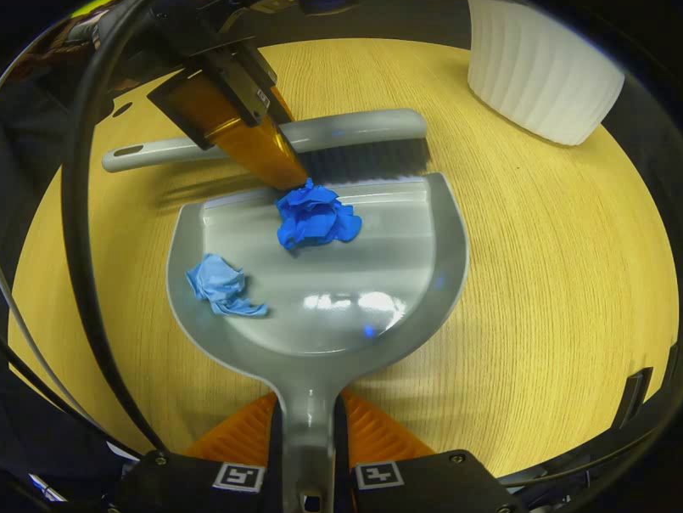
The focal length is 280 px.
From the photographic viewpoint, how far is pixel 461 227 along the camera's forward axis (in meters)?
0.157

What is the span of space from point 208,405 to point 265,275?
0.125 meters

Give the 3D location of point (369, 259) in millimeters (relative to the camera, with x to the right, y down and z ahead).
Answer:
(18, 2, 177)

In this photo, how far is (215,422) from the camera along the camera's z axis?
152mm

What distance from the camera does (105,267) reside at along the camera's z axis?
0.673 ft

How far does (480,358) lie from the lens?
16.0 cm

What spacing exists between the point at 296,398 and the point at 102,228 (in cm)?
30.4

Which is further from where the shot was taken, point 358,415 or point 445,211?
point 445,211

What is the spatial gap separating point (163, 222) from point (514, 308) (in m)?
0.315

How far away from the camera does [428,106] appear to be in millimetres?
250

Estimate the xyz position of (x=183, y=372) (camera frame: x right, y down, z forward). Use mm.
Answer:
(-122, 102, 167)

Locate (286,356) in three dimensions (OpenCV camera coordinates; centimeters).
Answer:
(-3.3, 6.9, 15.2)

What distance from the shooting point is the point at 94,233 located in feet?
0.730

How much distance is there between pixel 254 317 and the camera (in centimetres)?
16.7

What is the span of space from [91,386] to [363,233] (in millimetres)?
326

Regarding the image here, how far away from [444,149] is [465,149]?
0.93 inches

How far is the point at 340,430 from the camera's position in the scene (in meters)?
0.094

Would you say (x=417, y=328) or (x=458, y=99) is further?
(x=458, y=99)

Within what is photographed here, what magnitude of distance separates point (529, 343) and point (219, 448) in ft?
0.692

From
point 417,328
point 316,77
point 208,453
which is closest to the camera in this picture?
point 208,453

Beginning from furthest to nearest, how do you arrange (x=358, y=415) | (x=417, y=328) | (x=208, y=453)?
(x=417, y=328)
(x=358, y=415)
(x=208, y=453)

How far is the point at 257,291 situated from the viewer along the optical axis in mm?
175
